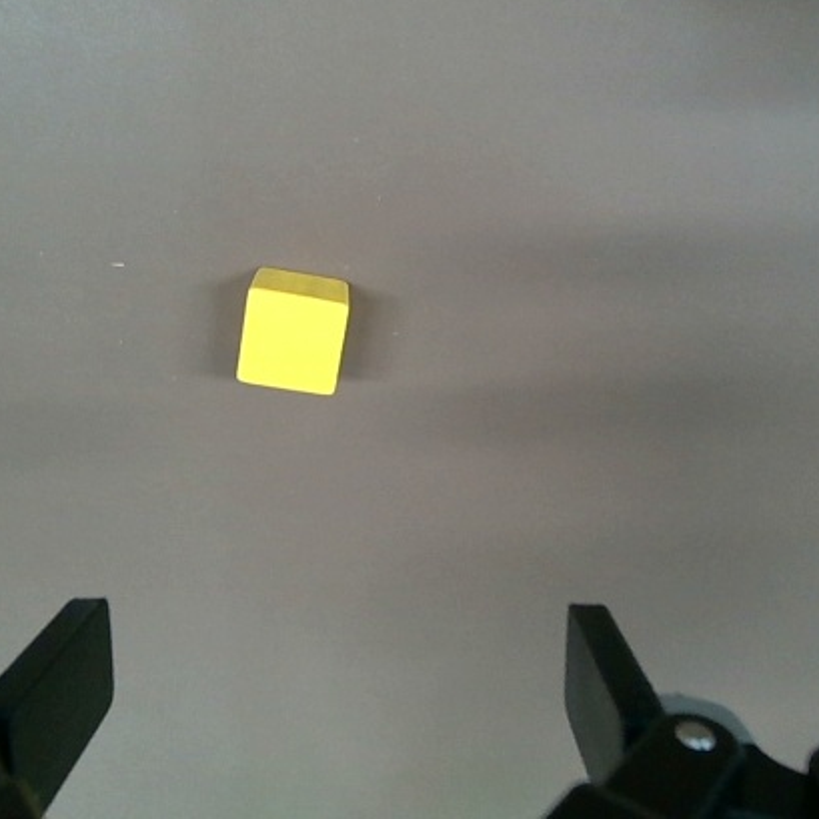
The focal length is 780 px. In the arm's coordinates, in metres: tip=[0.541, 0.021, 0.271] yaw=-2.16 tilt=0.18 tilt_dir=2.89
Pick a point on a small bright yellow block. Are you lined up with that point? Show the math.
Small bright yellow block: pixel (297, 313)
Going straight down, the gripper lands at: (342, 335)
Gap right in the image ~ -0.021 m
Gap up in the image ~ 0.012 m
Image right, in the arm's axes = (cos(yaw), sin(yaw)) = (cos(-2.16), sin(-2.16)) = (-0.556, -0.831)
Image up, in the arm's axes = (-sin(yaw), cos(yaw)) = (0.831, -0.556)
Move = gap right * image right + gap up * image up = -0.021 * (-0.556, -0.831) + 0.012 * (0.831, -0.556) = (0.022, 0.011) m
Target = tip + move = (0.541, 0.021) + (0.022, 0.011) = (0.563, 0.032) m
Distance to move = sqrt(0.022**2 + 0.011**2) = 0.025 m
Lined up (within 0.02 m)? 0.025 >= 0.02, so no
